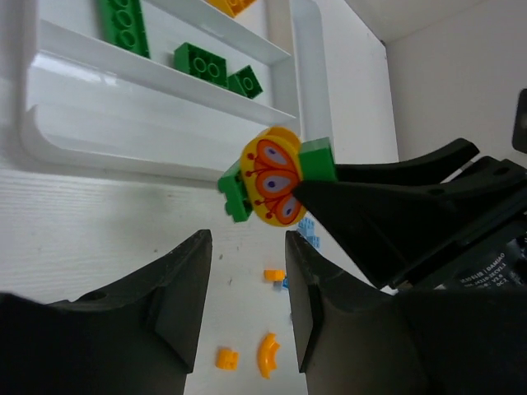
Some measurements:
Input: Scanning this photo from bottom to top, which do you reach first, the green brick at x=317, y=164 or the orange curved lego at x=268, y=349?
Output: The orange curved lego
Input: If a second camera were placed far out along the first camera's view direction, facing back at it, which object would it see as more distant, the green brick at x=317, y=164 or the orange curved lego at x=268, y=349?
Output: The green brick
